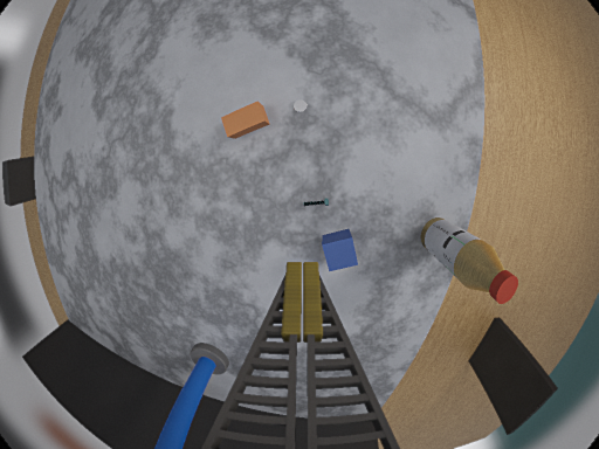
Operator: Which of these two is further from the camera: the bolt at (317, 202), the bottle at (468, 258)?
Robot: bolt
Operator: What distance is the spot at pixel (225, 282) from the camera at, in millimetres? Number only.
Robot: 363
Operator: Which is closer: the coin at (300, 105), the spot at pixel (393, 334)?
Robot: coin at (300, 105)
Operator: Distance from camera: which is greater, the spot at pixel (394, 105) or the spot at pixel (220, 284)?
Robot: spot at pixel (220, 284)
Operator: What's the camera's distance to the block at (339, 249), in millimetres? Number only.
Robot: 285
Operator: closest to cam between the spot at pixel (133, 242) and the spot at pixel (458, 30)?
Robot: spot at pixel (458, 30)
Operator: So how far away from us is the spot at pixel (275, 154) in this picture, in millimetres? Number only.
Robot: 300
Operator: Tell me the distance between the block at (339, 249) and the bottle at (468, 258). I need it in millimetres. Number only.
Robot: 157
